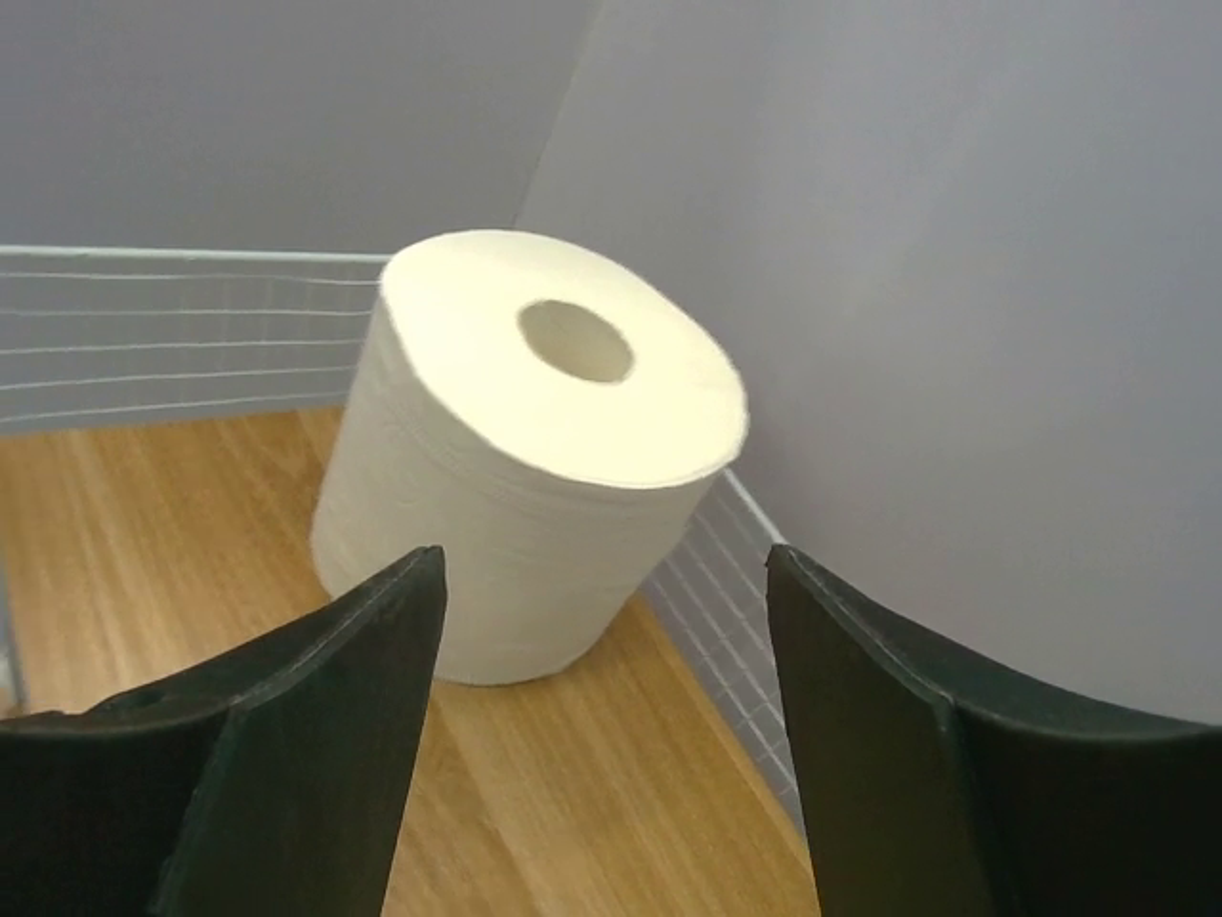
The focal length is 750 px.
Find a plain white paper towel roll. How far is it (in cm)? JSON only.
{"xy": [545, 419], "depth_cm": 18.2}
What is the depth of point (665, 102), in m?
0.354
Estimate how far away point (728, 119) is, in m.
0.319
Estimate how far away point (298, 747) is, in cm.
8.0
